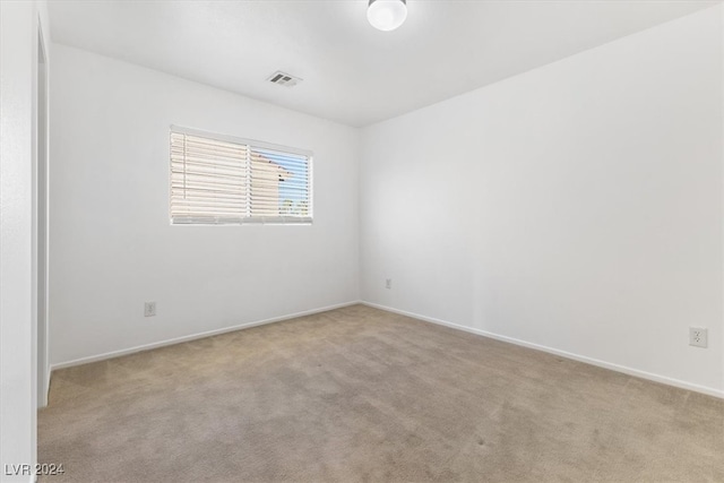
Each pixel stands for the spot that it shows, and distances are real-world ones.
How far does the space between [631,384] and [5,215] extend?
3.44 m

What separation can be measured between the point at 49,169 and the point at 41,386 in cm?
148

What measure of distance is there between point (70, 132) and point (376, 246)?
3.26 meters

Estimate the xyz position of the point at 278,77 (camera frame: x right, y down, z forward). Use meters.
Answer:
(-0.79, -1.55, 3.04)

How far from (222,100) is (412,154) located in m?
2.20

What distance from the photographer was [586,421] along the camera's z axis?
181 cm

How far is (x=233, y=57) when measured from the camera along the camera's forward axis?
2.68 m

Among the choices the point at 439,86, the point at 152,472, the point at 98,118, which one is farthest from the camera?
the point at 439,86

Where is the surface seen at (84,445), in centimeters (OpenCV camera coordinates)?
(-139, 102, 161)

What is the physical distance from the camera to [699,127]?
2150 millimetres

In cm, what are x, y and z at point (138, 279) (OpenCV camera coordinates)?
(-198, 34, 284)

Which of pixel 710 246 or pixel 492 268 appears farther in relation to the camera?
pixel 492 268

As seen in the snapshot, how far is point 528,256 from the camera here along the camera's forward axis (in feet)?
9.75

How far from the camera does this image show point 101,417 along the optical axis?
1.84 meters

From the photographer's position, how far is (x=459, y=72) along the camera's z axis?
2955 millimetres

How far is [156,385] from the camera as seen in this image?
7.32ft

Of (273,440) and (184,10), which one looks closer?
(273,440)

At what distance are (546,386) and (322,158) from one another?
3.43 m

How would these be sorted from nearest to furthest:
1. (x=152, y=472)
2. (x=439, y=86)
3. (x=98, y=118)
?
1. (x=152, y=472)
2. (x=98, y=118)
3. (x=439, y=86)

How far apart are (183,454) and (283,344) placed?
4.90 ft

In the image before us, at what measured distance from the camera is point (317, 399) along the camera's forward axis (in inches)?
81.1

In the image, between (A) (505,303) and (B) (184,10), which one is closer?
(B) (184,10)

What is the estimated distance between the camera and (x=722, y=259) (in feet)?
6.83
